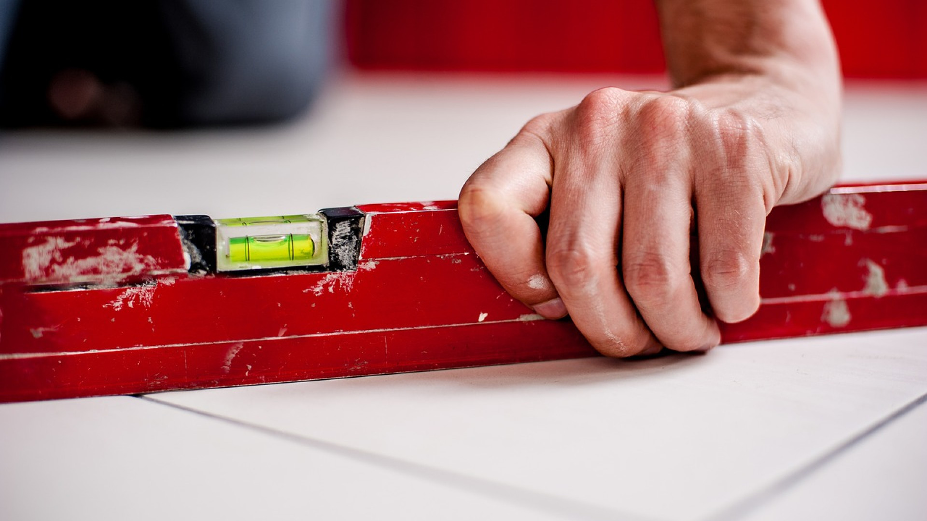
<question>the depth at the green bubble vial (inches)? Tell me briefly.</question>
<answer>Its depth is about 14.0 inches.</answer>
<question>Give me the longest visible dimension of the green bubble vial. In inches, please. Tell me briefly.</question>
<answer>I make the green bubble vial about 1.5 inches.</answer>
